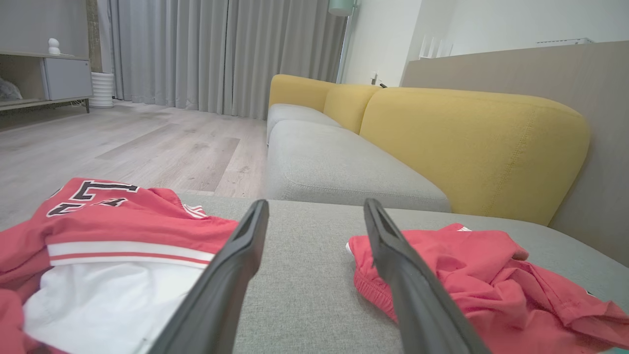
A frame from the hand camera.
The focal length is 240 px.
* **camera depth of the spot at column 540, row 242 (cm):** 45.9
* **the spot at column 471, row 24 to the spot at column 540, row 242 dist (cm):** 165.9
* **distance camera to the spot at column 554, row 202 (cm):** 73.3
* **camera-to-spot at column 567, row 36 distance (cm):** 95.5
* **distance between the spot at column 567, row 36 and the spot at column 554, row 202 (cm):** 80.3
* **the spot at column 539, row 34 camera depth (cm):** 107.7
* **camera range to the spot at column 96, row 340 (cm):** 14.5
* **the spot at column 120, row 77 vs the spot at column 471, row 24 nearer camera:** spot at column 471, row 24
